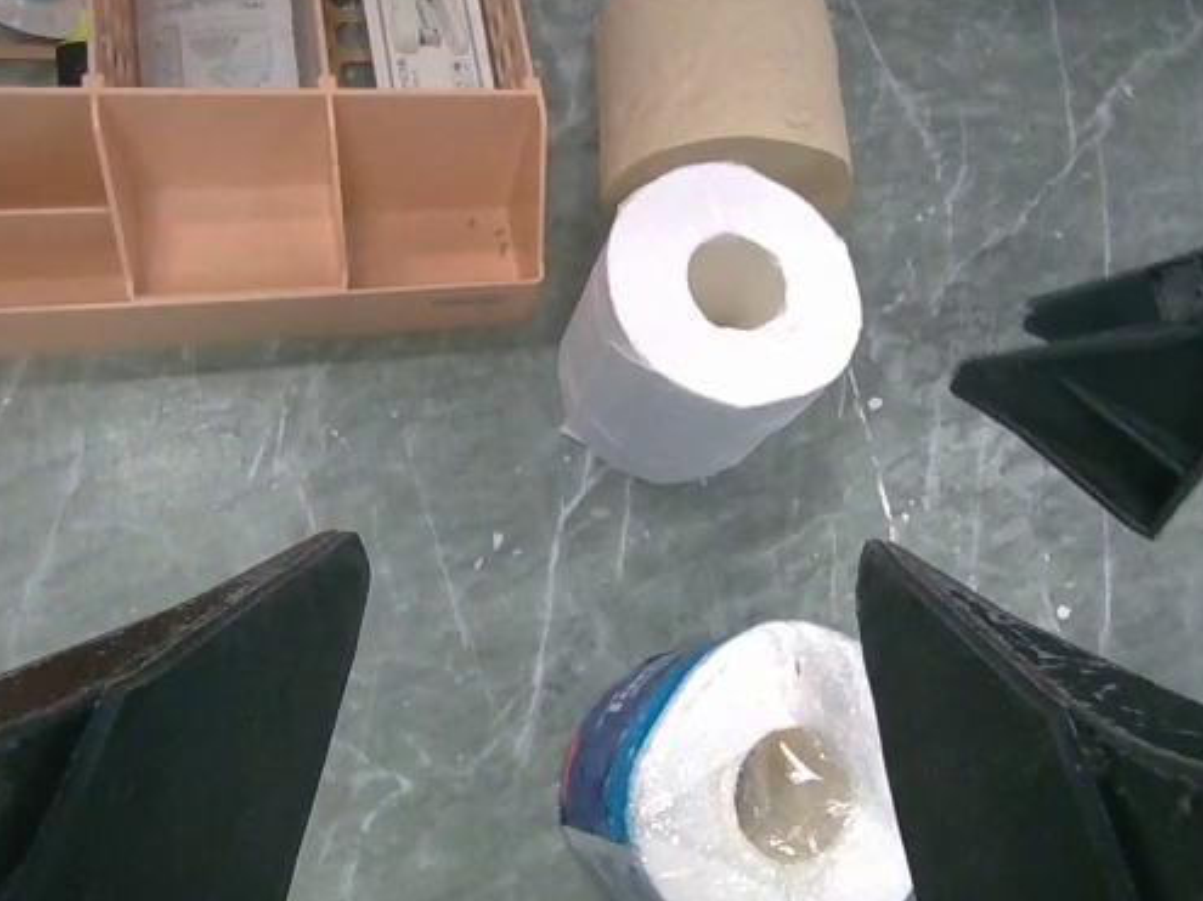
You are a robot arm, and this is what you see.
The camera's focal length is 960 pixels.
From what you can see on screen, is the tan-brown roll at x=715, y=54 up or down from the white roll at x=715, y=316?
Up
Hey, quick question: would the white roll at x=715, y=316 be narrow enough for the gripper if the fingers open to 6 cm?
No
